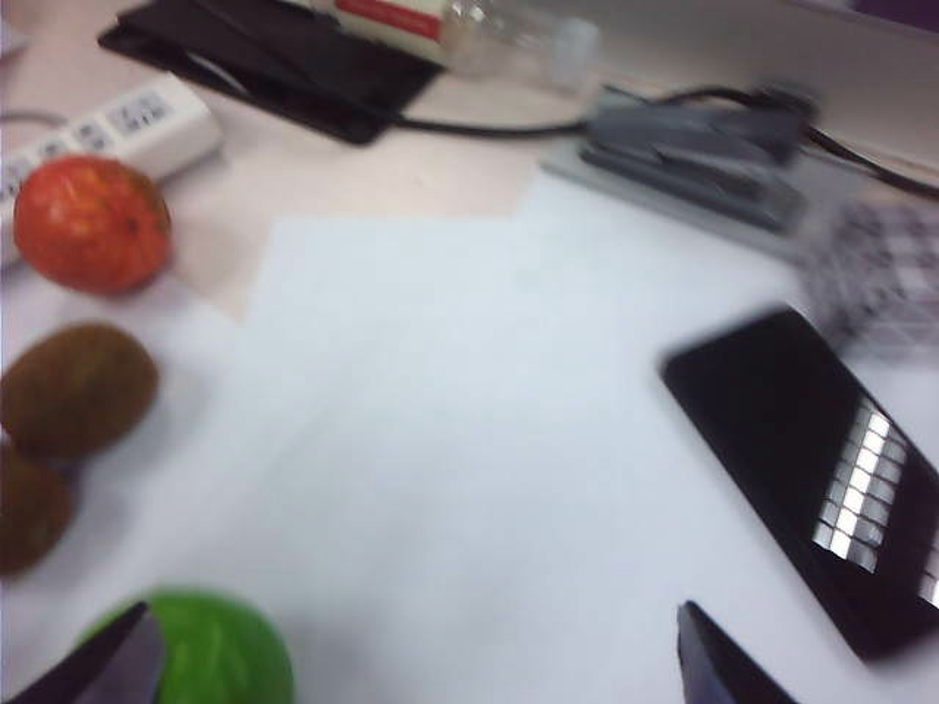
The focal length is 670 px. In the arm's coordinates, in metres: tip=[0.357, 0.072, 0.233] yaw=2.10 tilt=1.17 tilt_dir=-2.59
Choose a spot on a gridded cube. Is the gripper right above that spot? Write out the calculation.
Gridded cube: pixel (882, 272)
Going straight down, the gripper lands: below the image
Gap right in the image ≈ 0.183 m
Gap up in the image ≈ 0.187 m
Image right, in the arm's axes = (cos(yaw), sin(yaw)) = (cos(2.10), sin(2.10)) = (-0.505, 0.863)
Image up, in the arm's axes = (-sin(yaw), cos(yaw)) = (-0.863, -0.505)
Move = gap right × image right + gap up × image up = 0.183 × (-0.505, 0.863) + 0.187 × (-0.863, -0.505) = (-0.254, 0.063) m
Target = tip + move = (0.357, 0.072) + (-0.254, 0.063) = (0.103, 0.135) m
Length of the move = √((-0.254)² + 0.063²) = 0.262 m
Lined up (within 0.02 m)? 0.262 ≥ 0.02, so no
